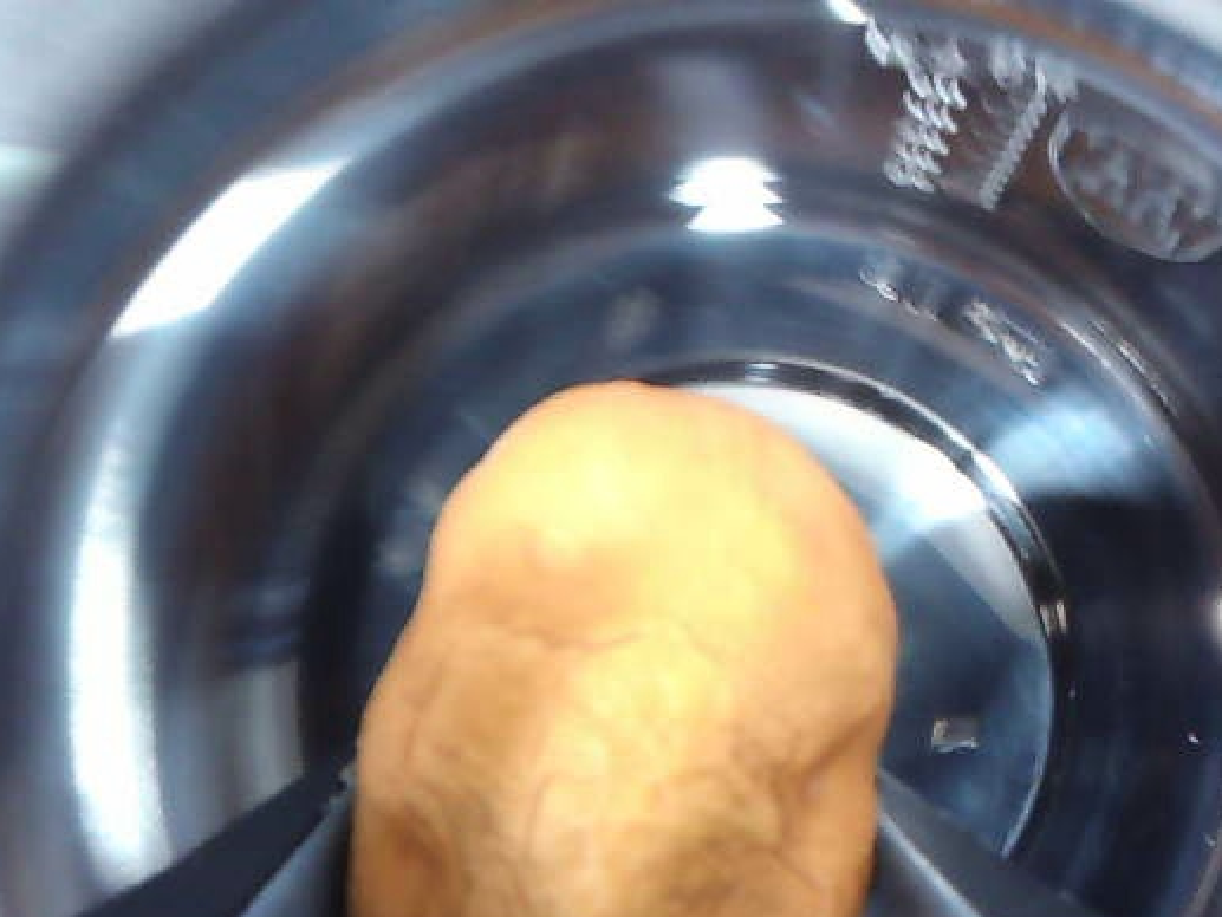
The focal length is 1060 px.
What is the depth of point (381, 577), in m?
0.202
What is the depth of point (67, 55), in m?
0.140
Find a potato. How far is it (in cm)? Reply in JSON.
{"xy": [627, 757], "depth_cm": 9.0}
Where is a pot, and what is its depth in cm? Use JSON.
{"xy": [121, 473], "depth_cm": 15.4}
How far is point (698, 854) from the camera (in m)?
0.091
